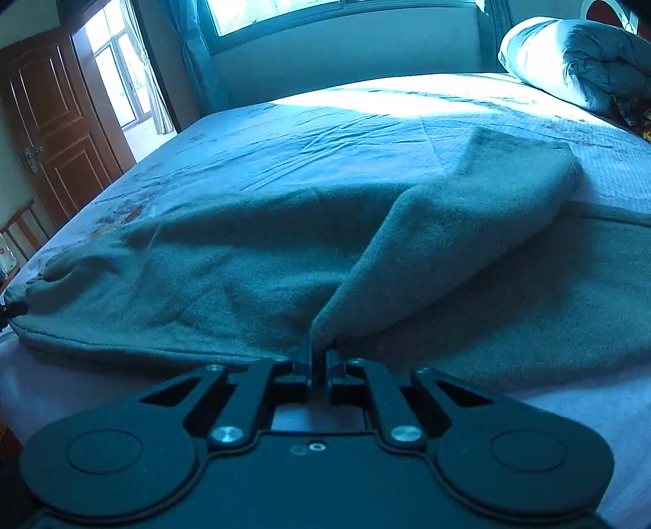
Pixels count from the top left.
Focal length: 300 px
<question>Find the pants and give the pixel. Answer "missing" if you can't see it.</question>
<answer>(244, 261)</answer>
<question>What's the distance to pixel (401, 277) from the camera position? In mm, please. Number only.</question>
<answer>138</answer>
